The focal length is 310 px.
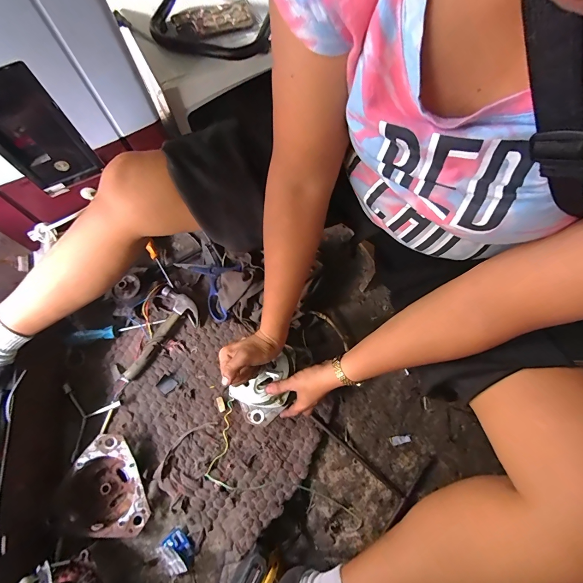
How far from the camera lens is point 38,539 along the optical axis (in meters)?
0.54

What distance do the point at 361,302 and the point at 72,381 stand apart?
63.6cm

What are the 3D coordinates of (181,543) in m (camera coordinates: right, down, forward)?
(-0.189, 0.431, 0.533)

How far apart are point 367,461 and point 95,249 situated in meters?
0.60

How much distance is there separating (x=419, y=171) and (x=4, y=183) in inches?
26.79

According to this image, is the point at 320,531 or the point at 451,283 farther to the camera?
the point at 320,531

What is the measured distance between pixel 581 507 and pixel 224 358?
0.41m

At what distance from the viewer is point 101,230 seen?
17.74 inches

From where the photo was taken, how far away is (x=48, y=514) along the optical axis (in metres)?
0.56

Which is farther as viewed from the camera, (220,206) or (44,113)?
(44,113)

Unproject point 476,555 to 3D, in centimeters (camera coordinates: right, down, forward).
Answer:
(18.9, 27.0, 31.9)

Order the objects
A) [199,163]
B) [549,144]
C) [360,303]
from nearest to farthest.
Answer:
[549,144], [199,163], [360,303]

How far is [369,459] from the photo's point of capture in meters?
0.60

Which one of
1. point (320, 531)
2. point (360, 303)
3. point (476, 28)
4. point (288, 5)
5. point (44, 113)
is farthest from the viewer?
point (360, 303)

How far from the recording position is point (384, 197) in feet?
1.16

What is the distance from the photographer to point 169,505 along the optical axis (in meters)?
0.56

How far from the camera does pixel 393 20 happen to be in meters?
0.18

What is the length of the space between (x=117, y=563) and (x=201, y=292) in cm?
50.6

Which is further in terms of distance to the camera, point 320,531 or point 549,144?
point 320,531

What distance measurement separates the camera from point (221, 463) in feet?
1.92

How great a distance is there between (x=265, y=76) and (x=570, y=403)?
0.77m

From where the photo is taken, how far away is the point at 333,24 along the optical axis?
202mm

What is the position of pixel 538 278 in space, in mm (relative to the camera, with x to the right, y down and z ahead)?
(207, -11, 260)
